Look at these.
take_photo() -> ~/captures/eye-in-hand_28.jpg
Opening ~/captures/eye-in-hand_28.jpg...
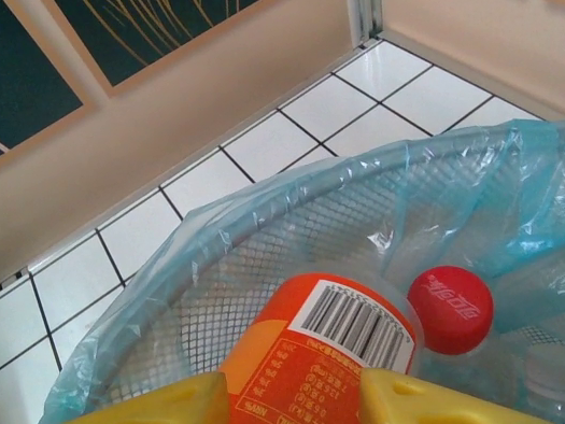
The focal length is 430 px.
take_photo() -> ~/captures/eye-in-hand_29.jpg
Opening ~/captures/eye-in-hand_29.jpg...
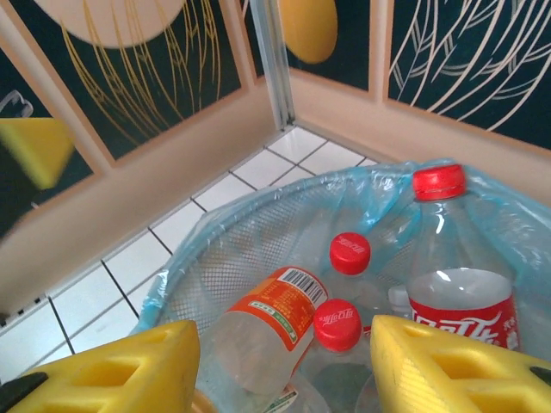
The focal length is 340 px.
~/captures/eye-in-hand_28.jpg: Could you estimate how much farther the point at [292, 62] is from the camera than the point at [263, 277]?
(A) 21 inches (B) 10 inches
A
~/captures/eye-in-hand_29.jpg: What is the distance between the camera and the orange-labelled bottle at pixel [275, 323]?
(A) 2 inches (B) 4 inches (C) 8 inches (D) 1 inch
C
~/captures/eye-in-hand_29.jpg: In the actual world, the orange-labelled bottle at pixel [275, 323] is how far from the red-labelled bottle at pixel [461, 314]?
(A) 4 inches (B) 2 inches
A
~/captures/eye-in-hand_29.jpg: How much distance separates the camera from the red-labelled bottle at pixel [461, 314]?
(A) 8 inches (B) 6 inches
A
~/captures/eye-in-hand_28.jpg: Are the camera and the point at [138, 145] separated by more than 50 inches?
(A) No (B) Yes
A
